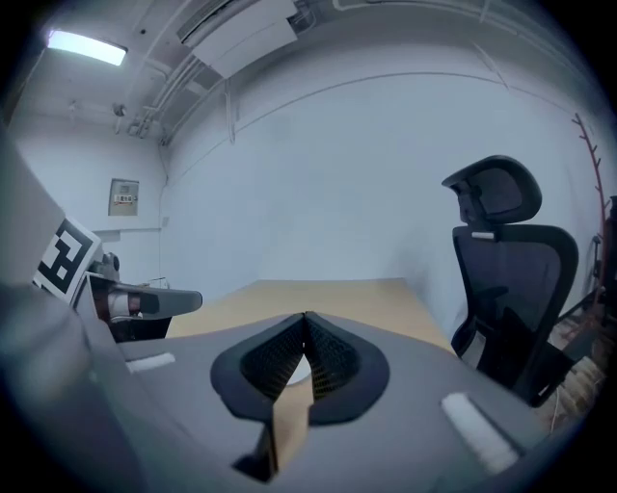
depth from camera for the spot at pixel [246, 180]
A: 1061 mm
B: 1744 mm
A: 1061 mm

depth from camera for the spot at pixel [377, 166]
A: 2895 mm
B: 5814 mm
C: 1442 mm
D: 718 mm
D: 718 mm

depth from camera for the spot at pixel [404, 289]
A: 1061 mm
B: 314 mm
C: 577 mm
C: 577 mm

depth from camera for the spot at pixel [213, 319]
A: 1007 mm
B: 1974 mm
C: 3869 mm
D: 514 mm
D: 514 mm

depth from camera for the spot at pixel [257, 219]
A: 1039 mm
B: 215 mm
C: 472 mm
A: 1039 mm

